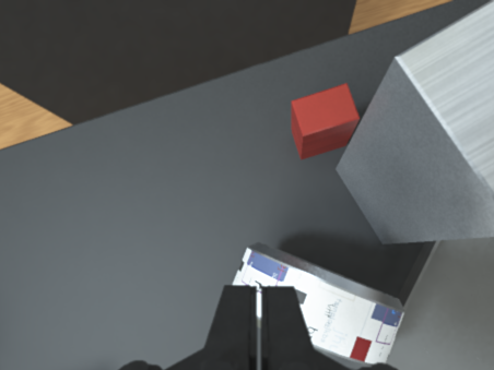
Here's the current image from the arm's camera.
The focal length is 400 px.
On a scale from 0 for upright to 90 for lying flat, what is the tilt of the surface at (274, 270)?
approx. 55 degrees
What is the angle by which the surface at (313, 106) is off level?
approx. 0 degrees
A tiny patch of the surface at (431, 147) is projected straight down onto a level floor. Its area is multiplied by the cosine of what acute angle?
approx. 90 degrees
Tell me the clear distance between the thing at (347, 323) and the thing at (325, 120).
approx. 59 mm
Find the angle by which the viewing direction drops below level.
approx. 79 degrees
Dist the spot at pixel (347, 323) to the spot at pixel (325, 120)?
approx. 101 mm
